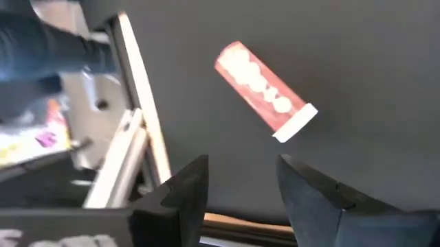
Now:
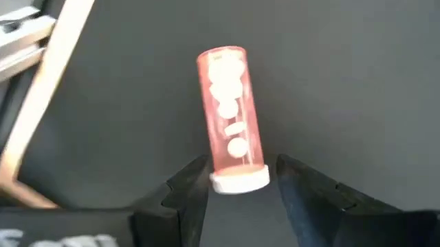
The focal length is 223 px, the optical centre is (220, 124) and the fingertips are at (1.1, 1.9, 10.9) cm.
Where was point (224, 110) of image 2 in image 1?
[256, 87]
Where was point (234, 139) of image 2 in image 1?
[275, 100]
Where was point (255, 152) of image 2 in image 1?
[294, 101]
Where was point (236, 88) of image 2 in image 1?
[253, 68]
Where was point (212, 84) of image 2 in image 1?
[235, 77]
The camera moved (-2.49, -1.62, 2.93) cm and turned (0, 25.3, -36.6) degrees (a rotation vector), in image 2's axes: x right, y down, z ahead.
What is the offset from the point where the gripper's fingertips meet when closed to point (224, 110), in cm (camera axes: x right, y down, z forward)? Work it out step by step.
Match in image 1: (256, 87)
Lens distortion: small
Corrected for the turn = (256, 87) rotated by (0, -25.3, 36.6) degrees = (178, 85)
Disparity in x = 178 - 224 = -46 px
Pixels from centre = 178 - 220 = -42 px
Depth = (focal length * move right - pixels from centre * move ahead) / disparity = (223 * (-2.49) - (-42) * 2.93) / (-46) = (-555.27 - (-123.06)) / (-46) = -432.21 / (-46) = 9.4 cm
Right of the camera = (x - centre x) * depth / focal length = (224 - 220) * 9.4 / 223 = 0.2 cm
Down from the camera = (y - centre y) * depth / focal length = (110 - 124) * 9.4 / 223 = -0.6 cm
From the fingertips = (right, down, depth) - fingertips = (0.2, -0.6, 9.4) - (1.1, 1.9, 10.9) = (-0.9, -2.5, -1.5) cm
Would closing now pinch that exact spot? no
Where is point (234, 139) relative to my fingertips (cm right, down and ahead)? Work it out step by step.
Match in image 1: (275, 100)
Lens distortion: small
Corrected for the turn = (275, 100) rotated by (0, -25.3, 36.6) degrees = (185, 107)
Disparity in x = 185 - 234 = -49 px
Pixels from centre = 185 - 220 = -35 px
Depth = (focal length * move right - pixels from centre * move ahead) / disparity = (223 * (-2.49) - (-35) * 2.93) / (-49) = (-555.27 - (-102.55)) / (-49) = -452.72 / (-49) = 9.2 cm
Right of the camera = (x - centre x) * depth / focal length = (234 - 220) * 9.2 / 223 = 0.6 cm
Down from the camera = (y - centre y) * depth / focal length = (139 - 124) * 9.2 / 223 = 0.6 cm
From the fingertips = (right, down, depth) - fingertips = (0.6, 0.6, 9.2) - (1.1, 1.9, 10.9) = (-0.5, -1.3, -1.7) cm
Would closing now pinch that exact spot? maybe
